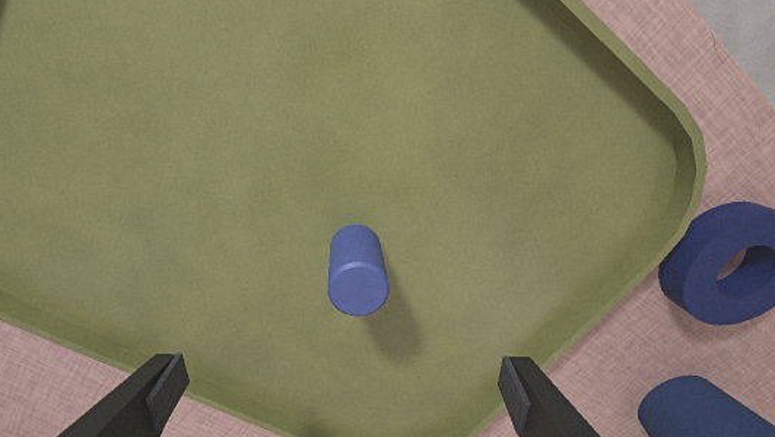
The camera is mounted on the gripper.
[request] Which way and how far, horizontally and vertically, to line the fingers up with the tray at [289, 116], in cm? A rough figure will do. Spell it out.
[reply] Three centimetres left, seven centimetres up.
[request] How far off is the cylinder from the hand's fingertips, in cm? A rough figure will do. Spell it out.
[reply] Four centimetres.
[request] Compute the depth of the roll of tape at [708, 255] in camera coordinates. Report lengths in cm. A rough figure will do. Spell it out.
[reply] Twenty-one centimetres.
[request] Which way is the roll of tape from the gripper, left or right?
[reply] Right.
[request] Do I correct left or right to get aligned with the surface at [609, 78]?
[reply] Right.
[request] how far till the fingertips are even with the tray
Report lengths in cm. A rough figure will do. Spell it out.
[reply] Eight centimetres.
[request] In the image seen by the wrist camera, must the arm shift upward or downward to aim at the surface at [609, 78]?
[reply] Up.
